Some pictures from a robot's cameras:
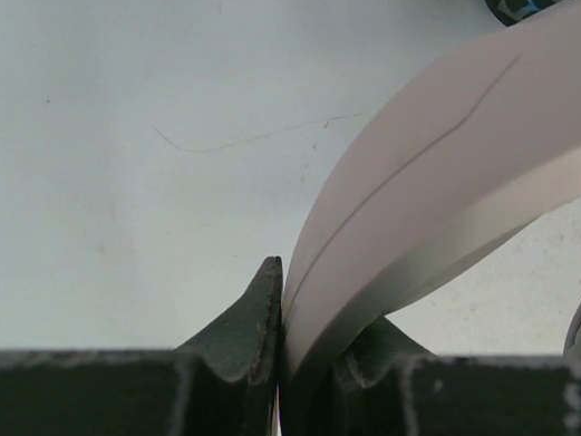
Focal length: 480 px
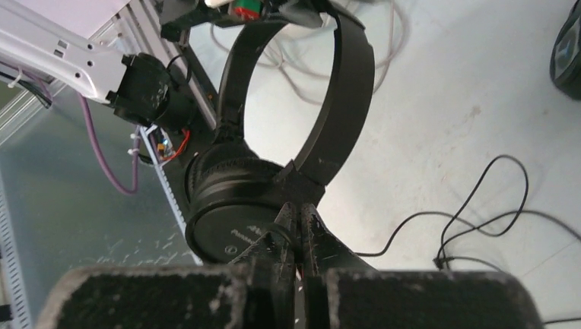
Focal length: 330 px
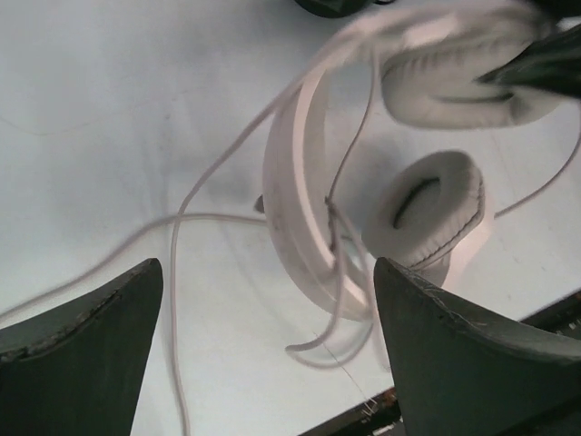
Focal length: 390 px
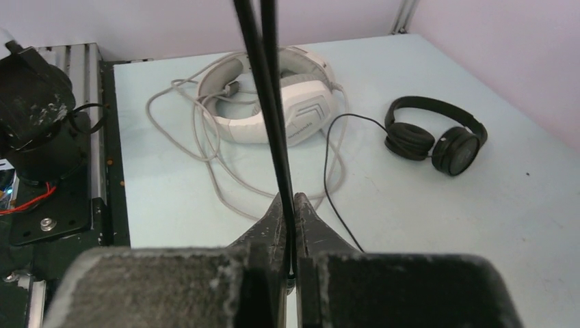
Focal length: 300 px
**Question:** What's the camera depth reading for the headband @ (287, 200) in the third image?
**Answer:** 8.0 inches

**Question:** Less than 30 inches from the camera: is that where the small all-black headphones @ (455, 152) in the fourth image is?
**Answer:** yes

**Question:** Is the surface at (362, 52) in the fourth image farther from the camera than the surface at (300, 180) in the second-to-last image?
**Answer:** yes

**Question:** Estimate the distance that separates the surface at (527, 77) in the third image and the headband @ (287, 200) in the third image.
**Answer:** 5.9 inches

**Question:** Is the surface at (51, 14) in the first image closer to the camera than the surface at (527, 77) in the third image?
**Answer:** no

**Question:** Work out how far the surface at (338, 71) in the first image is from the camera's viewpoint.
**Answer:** 14.5 inches

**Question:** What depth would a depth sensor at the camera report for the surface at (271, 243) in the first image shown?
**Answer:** 14.9 inches

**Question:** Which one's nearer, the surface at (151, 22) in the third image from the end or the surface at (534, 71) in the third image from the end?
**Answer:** the surface at (534, 71) in the third image from the end

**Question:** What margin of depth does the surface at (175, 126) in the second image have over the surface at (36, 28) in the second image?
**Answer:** 7.0 inches

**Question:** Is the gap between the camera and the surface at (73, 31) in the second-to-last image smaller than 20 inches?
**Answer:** yes

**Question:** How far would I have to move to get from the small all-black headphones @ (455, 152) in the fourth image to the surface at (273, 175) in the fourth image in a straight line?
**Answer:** 9.8 inches

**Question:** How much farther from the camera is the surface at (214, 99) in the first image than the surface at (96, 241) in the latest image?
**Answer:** 2.8 inches

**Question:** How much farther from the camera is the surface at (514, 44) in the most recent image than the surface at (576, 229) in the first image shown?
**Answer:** 8.4 inches

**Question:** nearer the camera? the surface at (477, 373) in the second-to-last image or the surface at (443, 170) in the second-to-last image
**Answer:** the surface at (477, 373) in the second-to-last image

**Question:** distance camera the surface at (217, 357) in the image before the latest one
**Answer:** 12.4 inches

